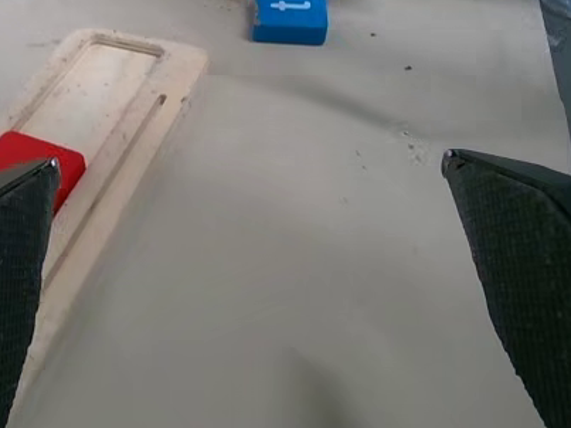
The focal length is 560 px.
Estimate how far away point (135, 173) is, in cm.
18.2
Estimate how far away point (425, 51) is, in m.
0.237
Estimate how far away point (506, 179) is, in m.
0.085
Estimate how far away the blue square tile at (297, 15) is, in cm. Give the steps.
Real span ~ 3.1 cm
Endpoints: (254, 14), (328, 17)
Apparent span = sqrt((328 - 254)**2 + (17 - 14)**2) = 74 px
Distance = focal length * real span / apparent span = 560 * 3.1 / 74 = 23.5 cm
